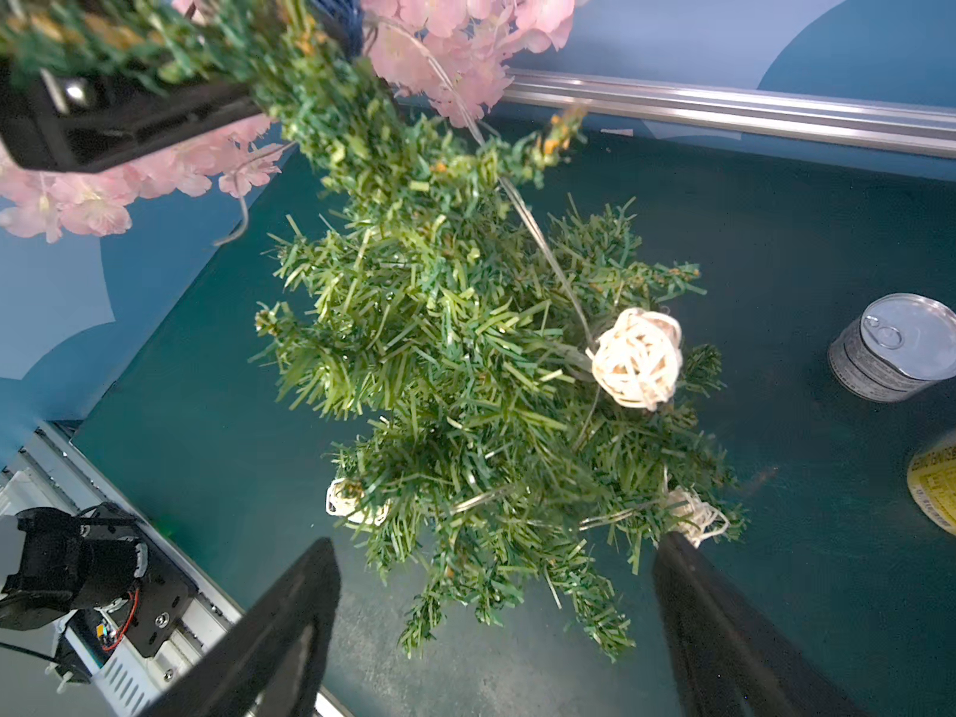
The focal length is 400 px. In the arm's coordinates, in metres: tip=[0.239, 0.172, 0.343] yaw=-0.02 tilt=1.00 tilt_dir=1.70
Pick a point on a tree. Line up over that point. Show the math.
Tree: pixel (440, 323)
Going straight down, the gripper lands at: (568, 578)
Gap right in the image: about -0.022 m
Gap up in the image: about 0.075 m
Image right, in the arm's axes = (cos(yaw), sin(yaw)) = (cos(-0.02), sin(-0.02)) = (1.000, -0.020)
Image up, in the arm's axes = (-sin(yaw), cos(yaw)) = (0.020, 1.000)
Move = gap right * image right + gap up * image up = -0.022 * (1.000, -0.020) + 0.075 * (0.020, 1.000) = (-0.020, 0.075) m
Goal = tip + move = (0.239, 0.172) + (-0.020, 0.075) = (0.219, 0.247) m
Distance to move = sqrt((-0.020)^2 + 0.075^2) = 0.078 m
Lined up before the move (within 0.02 m)? 0.078 >= 0.02, so no
